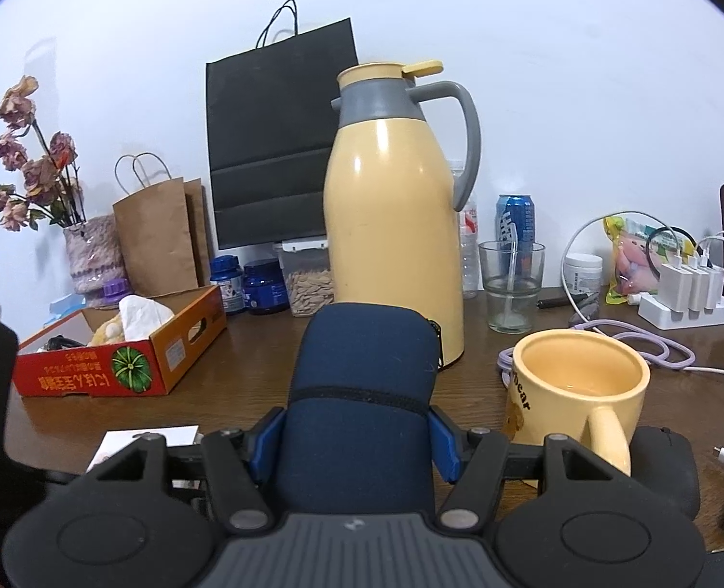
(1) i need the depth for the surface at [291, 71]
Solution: Roughly 17.5 in.
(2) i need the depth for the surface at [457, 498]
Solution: Roughly 2.4 in.
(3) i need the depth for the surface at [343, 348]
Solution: Roughly 5.4 in.
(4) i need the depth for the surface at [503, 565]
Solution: Roughly 1.6 in.
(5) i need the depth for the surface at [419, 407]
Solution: Roughly 4.9 in.
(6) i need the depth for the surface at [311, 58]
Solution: Roughly 17.0 in.
